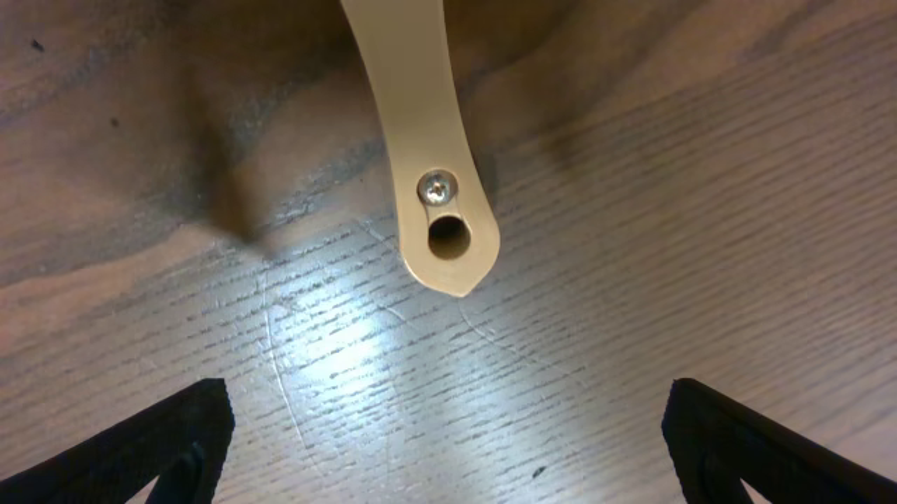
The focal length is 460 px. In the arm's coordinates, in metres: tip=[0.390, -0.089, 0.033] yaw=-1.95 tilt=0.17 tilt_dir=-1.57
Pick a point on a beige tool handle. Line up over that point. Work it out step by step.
Beige tool handle: pixel (450, 240)
Going straight down, the gripper lands at: (421, 315)
Gap right in the image ≈ 0.006 m
Gap up in the image ≈ 0.028 m
Image right, in the arm's axes = (cos(yaw), sin(yaw)) = (cos(-1.95), sin(-1.95)) = (-0.370, -0.929)
Image up, in the arm's axes = (-sin(yaw), cos(yaw)) = (0.929, -0.370)
Move = gap right * image right + gap up * image up = 0.006 * (-0.370, -0.929) + 0.028 * (0.929, -0.370) = (0.024, -0.016) m
Target = tip + move = (0.390, -0.089) + (0.024, -0.016) = (0.414, -0.105) m
Length of the move = sqrt(0.024^2 + (-0.016)^2) = 0.029 m
Lined up before moving (within 0.02 m)? 0.029 >= 0.02, so no
